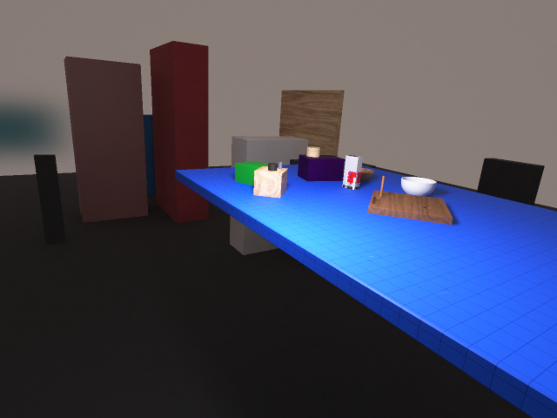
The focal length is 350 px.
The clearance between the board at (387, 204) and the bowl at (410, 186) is 4.2 centimeters.
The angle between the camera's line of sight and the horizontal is 17°.
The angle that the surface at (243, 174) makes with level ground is 90°.
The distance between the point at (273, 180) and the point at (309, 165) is 23.5 centimeters.
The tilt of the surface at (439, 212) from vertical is 88°.
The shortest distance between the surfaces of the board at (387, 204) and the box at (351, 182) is 6.6 centimeters.
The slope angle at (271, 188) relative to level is 90°.
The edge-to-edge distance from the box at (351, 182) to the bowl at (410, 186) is 11.1 centimeters.
